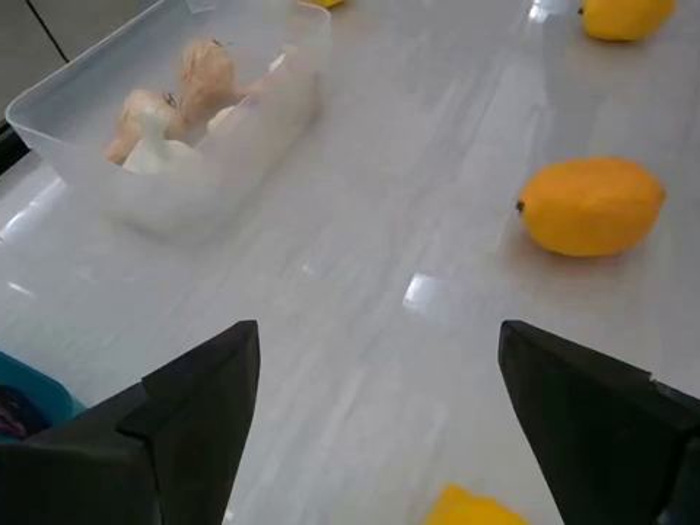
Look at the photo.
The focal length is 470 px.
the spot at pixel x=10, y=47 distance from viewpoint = 210 cm
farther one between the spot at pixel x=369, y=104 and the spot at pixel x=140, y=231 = The spot at pixel x=369, y=104
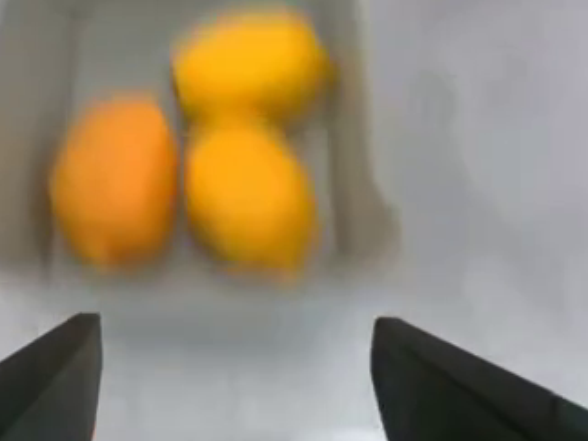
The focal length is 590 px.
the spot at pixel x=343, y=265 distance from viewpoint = 25 cm
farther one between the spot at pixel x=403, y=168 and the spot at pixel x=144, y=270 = The spot at pixel x=403, y=168
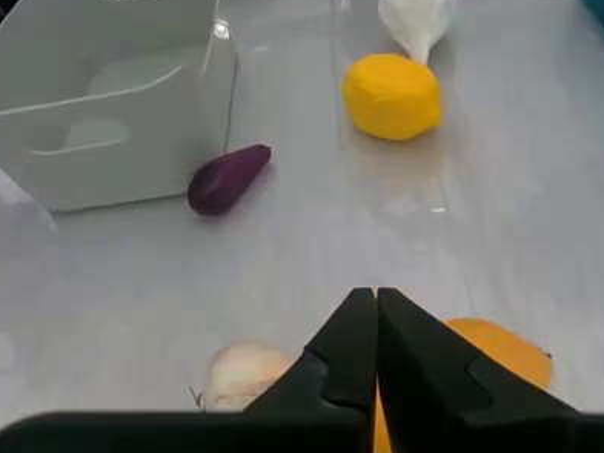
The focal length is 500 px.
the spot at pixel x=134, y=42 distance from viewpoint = 43 cm
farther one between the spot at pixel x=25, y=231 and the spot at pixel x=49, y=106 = The spot at pixel x=25, y=231
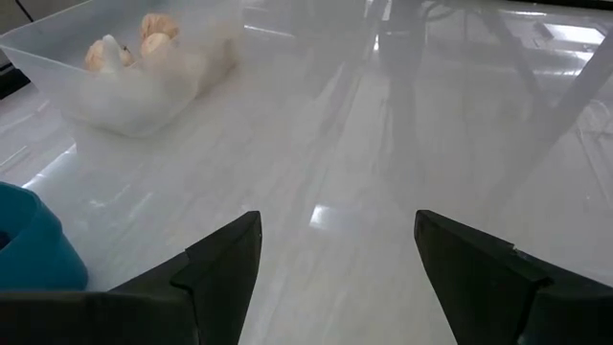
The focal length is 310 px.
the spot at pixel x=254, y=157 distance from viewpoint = 26 cm
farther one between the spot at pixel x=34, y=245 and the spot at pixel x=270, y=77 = The spot at pixel x=270, y=77
